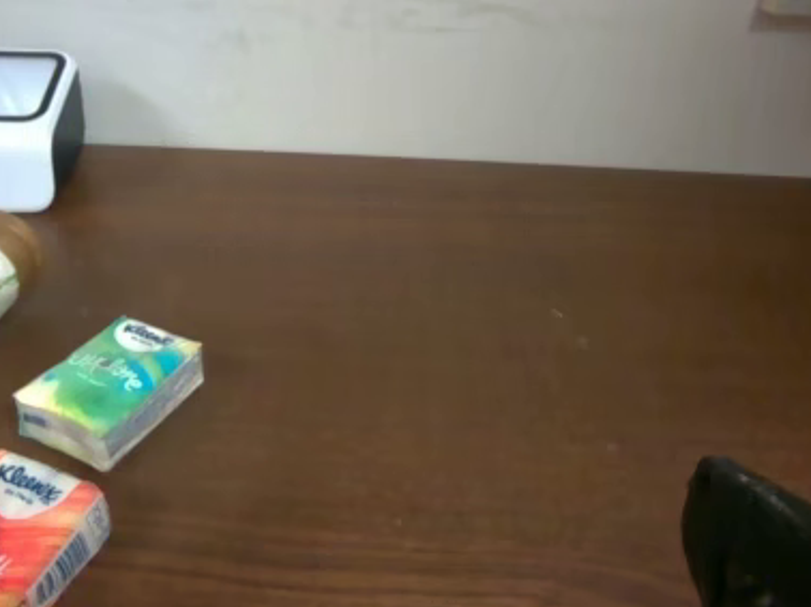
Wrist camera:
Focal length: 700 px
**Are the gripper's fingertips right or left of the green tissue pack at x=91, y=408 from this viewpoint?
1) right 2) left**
1) right

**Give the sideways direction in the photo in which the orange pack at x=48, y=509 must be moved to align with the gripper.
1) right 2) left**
1) right

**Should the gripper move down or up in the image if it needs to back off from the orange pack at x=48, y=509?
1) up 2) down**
1) up

